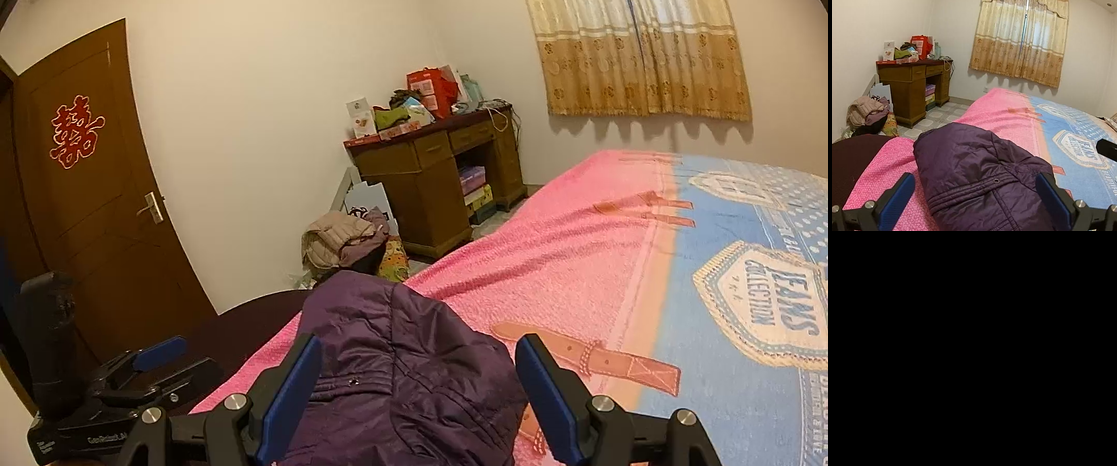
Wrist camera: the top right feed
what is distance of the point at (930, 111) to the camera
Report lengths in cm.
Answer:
212.1
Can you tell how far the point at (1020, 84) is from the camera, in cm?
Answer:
223.0
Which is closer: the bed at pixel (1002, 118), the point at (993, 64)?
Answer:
bed at pixel (1002, 118)
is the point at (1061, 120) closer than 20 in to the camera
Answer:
no
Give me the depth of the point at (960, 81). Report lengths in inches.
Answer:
95.7
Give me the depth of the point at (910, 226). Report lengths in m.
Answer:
0.200
